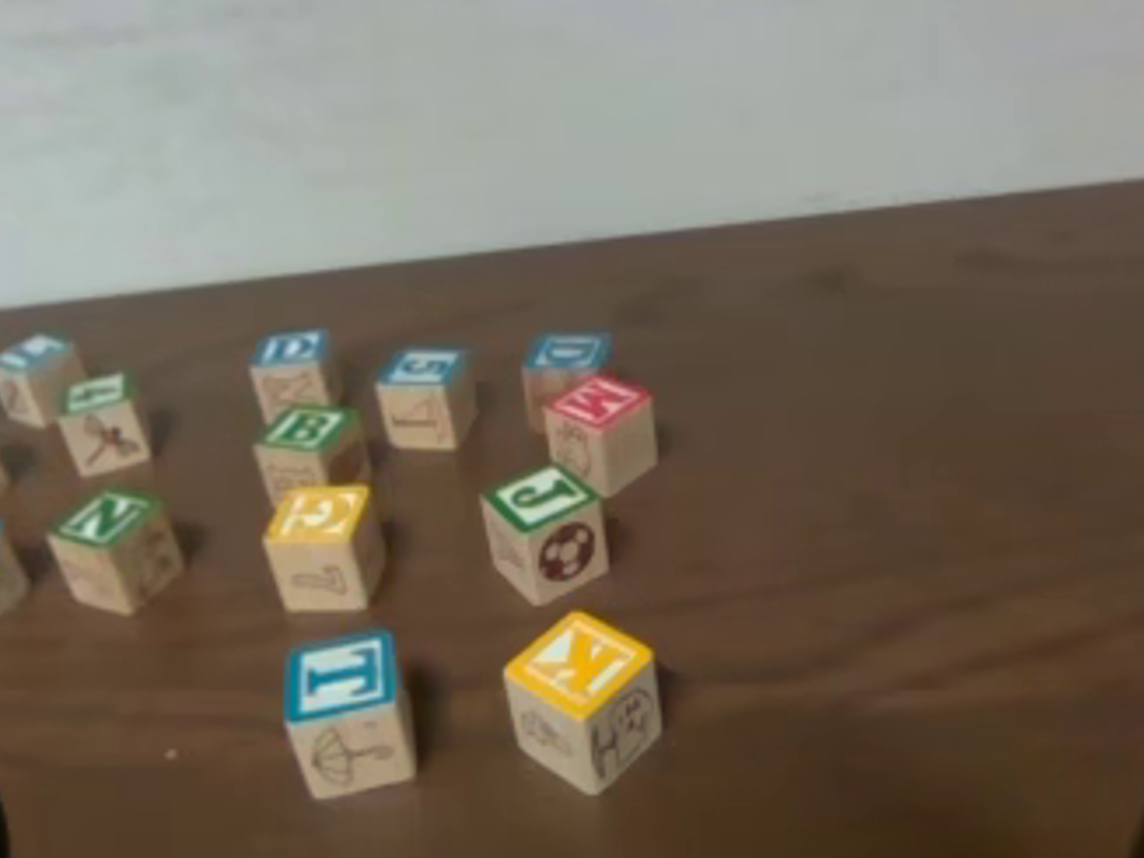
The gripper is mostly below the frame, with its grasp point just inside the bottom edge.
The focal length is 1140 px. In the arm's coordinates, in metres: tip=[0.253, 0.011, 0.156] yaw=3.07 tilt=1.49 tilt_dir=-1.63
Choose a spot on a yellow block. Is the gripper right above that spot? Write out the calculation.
Yellow block: pixel (582, 656)
Spot straight below the gripper: below the picture
Error right in the picture ~ -0.012 m
Error up in the picture ~ 0.169 m
Picture right, in the arm's axes = (cos(yaw), sin(yaw)) = (cos(3.07), sin(3.07)) = (-0.997, 0.072)
Picture up, in the arm's axes = (-sin(yaw), cos(yaw)) = (-0.072, -0.997)
Move = error right * picture right + error up * picture up = -0.012 * (-0.997, 0.072) + 0.169 * (-0.072, -0.997) = (0.000, -0.169) m
Target = tip + move = (0.253, 0.011) + (0.000, -0.169) = (0.253, -0.158) m
Distance to move = sqrt(0.000**2 + (-0.169)**2) = 0.169 m
Lined up (within 0.02 m)? 0.169 >= 0.02, so no
